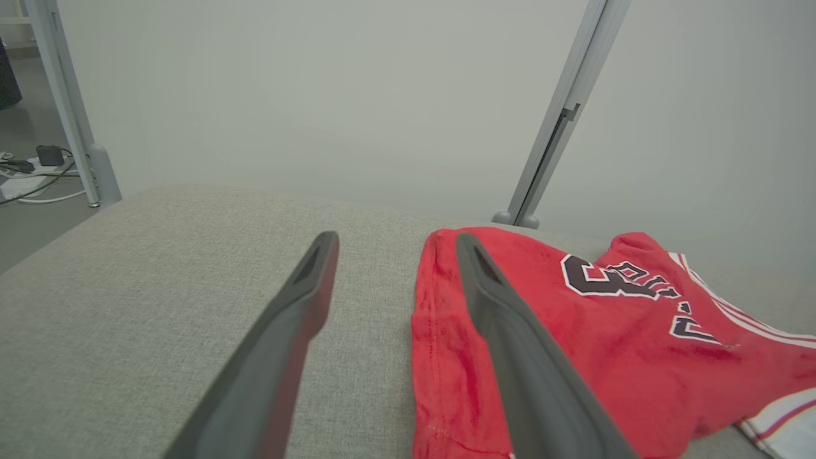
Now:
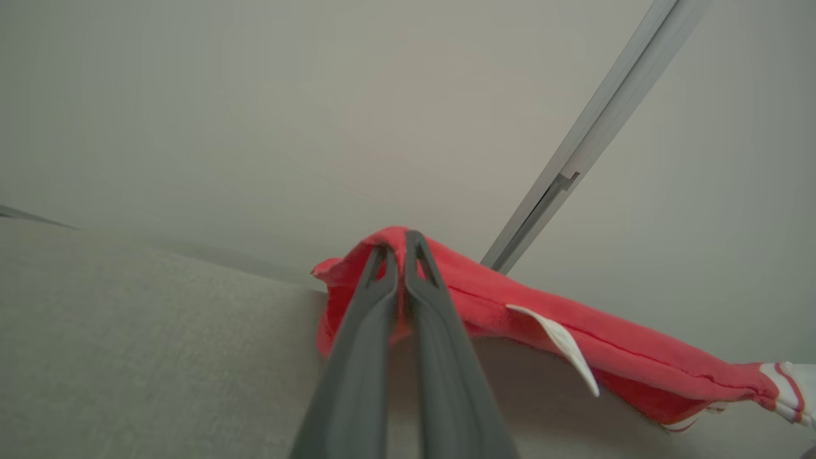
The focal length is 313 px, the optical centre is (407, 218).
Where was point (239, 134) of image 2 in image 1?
[306, 117]
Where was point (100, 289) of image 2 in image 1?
[260, 198]
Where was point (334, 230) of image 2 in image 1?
[386, 181]
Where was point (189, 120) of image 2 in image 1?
[270, 114]
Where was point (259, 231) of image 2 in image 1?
[330, 192]
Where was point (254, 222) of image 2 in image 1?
[326, 186]
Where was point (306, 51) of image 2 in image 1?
[346, 43]
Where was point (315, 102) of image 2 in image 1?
[357, 81]
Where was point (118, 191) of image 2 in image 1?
[226, 180]
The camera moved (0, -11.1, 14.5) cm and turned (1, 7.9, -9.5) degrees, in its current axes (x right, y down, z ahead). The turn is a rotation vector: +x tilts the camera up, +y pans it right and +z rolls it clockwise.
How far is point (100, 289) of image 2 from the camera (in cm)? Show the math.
Match in image 1: (260, 198)
Lens distortion: too large to triangulate
Estimated depth: about 23.2 cm
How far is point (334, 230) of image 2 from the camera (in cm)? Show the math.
Match in image 1: (386, 181)
Lens distortion: small
With the camera's turn undone = (386, 181) rotated by (-1, -7.9, 9.5) degrees = (348, 179)
Parallax in y = 179 - 230 = -51 px
Pixels from centre = 179 - 218 = -39 px
Depth = (focal length * move down - pixels from centre * move ahead) / parallax = (313 * (-11.1) - (-39) * 14.5) / (-51) = (-3474.3 - (-565.5)) / (-51) = -2908.8 / (-51) = 57.0 cm
